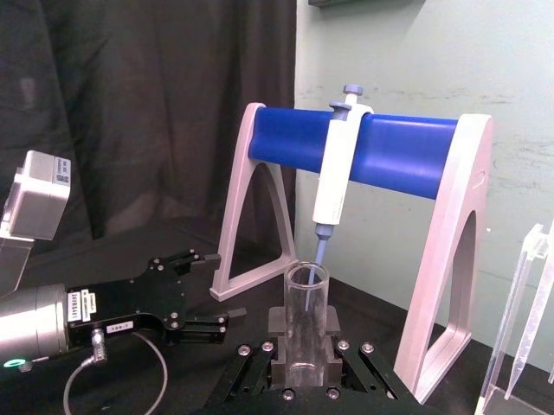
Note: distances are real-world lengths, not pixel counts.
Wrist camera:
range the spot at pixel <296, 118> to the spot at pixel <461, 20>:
41.9 cm
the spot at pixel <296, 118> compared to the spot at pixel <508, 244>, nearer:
The spot at pixel <296, 118>
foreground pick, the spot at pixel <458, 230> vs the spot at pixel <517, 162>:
The spot at pixel <458, 230>
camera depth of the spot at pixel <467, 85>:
61.1 cm
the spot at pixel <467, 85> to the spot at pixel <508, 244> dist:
30.7 cm
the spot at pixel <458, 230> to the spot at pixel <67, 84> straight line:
63.7 cm
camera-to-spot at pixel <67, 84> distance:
58.2 cm
